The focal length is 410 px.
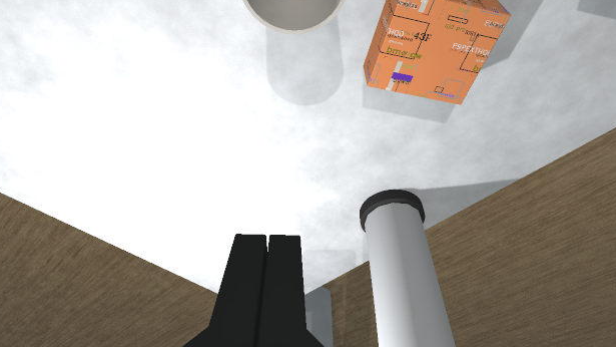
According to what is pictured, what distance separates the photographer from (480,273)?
1.928 meters

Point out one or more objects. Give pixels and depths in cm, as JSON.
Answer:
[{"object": "box", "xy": [433, 43], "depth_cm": 37.1}]

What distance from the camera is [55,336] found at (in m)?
2.349

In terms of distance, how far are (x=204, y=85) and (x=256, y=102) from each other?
5.9 cm

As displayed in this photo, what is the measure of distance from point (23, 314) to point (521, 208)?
8.225 feet

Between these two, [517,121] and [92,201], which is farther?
[92,201]

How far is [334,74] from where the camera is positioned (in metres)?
0.439

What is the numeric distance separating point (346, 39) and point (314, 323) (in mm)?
1607

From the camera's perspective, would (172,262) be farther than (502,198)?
No

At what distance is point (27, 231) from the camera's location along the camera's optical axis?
5.598 feet

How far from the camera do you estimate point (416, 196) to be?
1.850ft

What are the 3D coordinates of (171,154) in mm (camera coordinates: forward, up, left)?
(514, 23, 172)

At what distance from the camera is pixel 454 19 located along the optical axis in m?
0.356

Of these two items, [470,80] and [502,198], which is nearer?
[470,80]

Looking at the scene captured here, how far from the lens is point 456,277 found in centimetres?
195.0

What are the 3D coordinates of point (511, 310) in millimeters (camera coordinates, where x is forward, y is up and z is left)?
(2163, -723, -1074)

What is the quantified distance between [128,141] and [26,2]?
174 mm

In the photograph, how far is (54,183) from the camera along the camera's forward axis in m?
0.546
